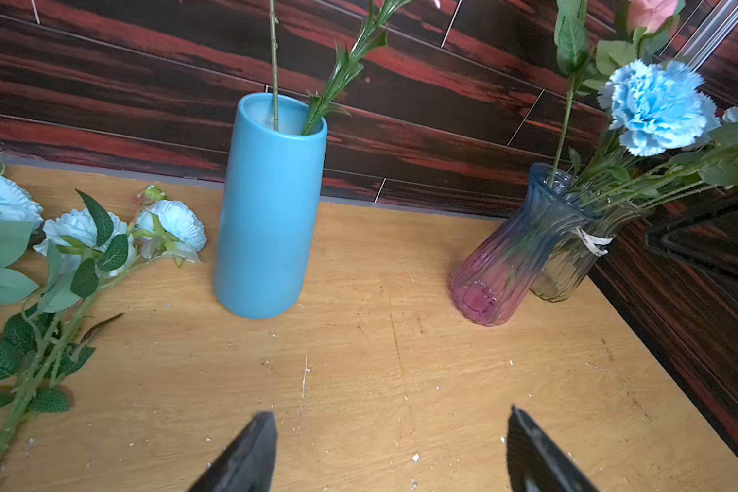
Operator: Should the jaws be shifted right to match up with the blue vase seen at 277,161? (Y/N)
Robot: N
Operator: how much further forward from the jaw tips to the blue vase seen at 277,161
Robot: approx. 19.7 centimeters
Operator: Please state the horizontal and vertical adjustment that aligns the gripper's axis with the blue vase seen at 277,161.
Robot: 8.5 centimeters left, 2.3 centimeters up
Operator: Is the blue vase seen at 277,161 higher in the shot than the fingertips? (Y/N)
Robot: Y
